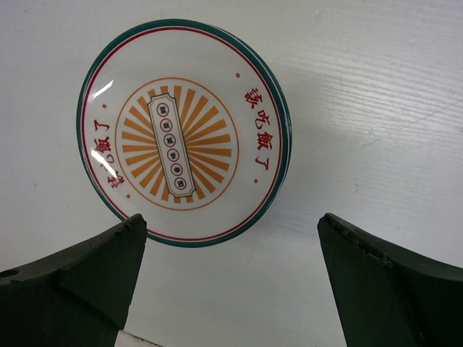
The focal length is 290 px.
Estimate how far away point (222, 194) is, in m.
0.24
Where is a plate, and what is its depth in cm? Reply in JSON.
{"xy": [184, 124], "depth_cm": 22.8}
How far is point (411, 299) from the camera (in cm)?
7.1
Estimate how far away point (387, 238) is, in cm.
22.8
